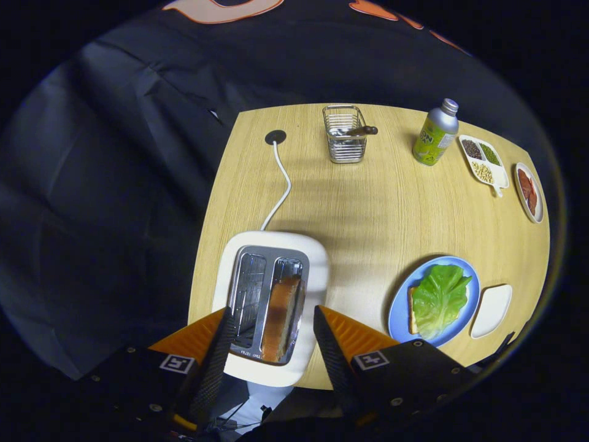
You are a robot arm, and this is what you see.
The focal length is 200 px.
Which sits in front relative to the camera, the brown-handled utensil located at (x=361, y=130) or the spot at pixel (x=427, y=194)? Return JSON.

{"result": "brown-handled utensil located at (x=361, y=130)"}

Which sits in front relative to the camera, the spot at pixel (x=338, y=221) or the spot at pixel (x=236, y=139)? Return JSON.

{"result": "spot at pixel (x=338, y=221)"}

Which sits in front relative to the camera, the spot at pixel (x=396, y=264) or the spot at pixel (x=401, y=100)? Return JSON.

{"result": "spot at pixel (x=396, y=264)"}

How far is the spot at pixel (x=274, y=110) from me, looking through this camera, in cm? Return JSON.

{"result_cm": 52.0}

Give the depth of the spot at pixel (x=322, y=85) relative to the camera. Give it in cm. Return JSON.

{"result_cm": 47.5}

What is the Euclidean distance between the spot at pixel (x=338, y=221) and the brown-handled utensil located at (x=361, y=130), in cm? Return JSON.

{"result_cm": 19.5}

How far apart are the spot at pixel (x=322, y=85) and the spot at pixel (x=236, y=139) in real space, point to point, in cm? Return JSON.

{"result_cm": 33.2}

